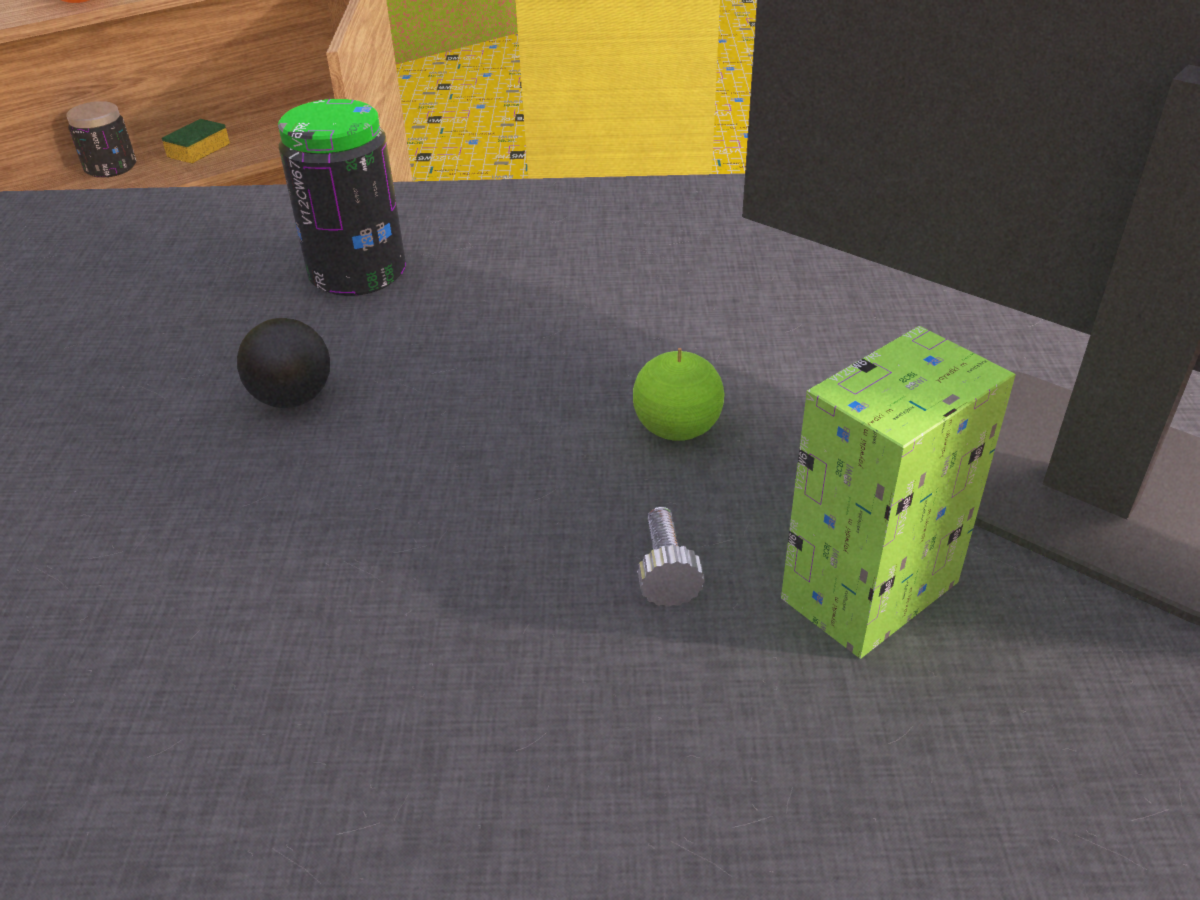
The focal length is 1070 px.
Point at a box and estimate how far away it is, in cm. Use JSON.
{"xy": [890, 484], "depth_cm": 52.6}
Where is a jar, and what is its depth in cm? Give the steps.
Location: (342, 195)
Endpoints: (325, 100), (357, 294)
Size in the image = sqrt((357 - 325)^2 + (294 - 100)^2) = 197 px
True size ≈ 15.9 cm
Distance = focal length * true size / size in the image = 1070 * 15.9 / 197 = 86.4 cm
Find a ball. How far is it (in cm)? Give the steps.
Location: (283, 362)
Endpoints: (237, 363), (329, 363)
Size in the image = 329 - 237 = 92 px
True size ≈ 6.4 cm
Distance = focal length * true size / size in the image = 1070 * 6.4 / 92 = 74.4 cm
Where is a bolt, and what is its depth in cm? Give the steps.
Location: (668, 564)
Endpoints: (639, 562), (693, 551)
Size in the image = sqrt((693 - 639)^2 + (562 - 551)^2) = 55 px
True size ≈ 3.2 cm
Distance = focal length * true size / size in the image = 1070 * 3.2 / 55 = 62.3 cm
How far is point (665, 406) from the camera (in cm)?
72.6
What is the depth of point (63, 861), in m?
0.524
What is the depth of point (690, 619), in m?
0.634
